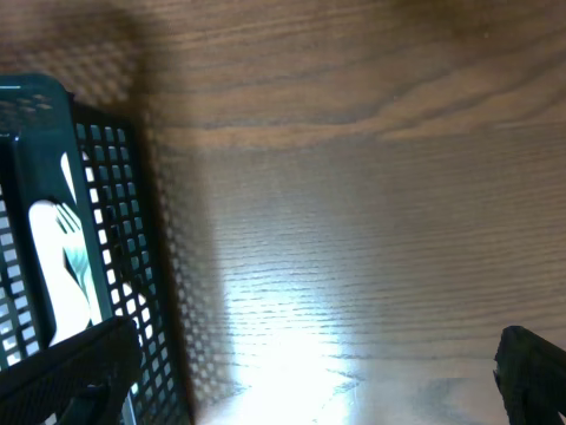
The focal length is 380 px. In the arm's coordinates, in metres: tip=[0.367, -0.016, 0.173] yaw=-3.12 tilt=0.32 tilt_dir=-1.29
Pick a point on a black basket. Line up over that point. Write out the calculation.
Black basket: at (15, 123)
Where the gripper would land: (338, 229)
Error right in the image ~ -0.221 m
Error up in the image ~ 0.075 m
Image right, in the arm's axes = (cos(yaw), sin(yaw)) = (cos(-3.12), sin(-3.12)) = (-1.000, -0.022)
Image up, in the arm's axes = (-sin(yaw), cos(yaw)) = (0.022, -1.000)
Move = error right * image right + error up * image up = -0.221 * (-1.000, -0.022) + 0.075 * (0.022, -1.000) = (0.223, -0.070) m
Target = tip + move = (0.367, -0.016) + (0.223, -0.070) = (0.590, -0.086) m
Length of the move = sqrt(0.223**2 + (-0.070)**2) = 0.234 m
Lined up already (within 0.02 m)? 0.234 >= 0.02, so no
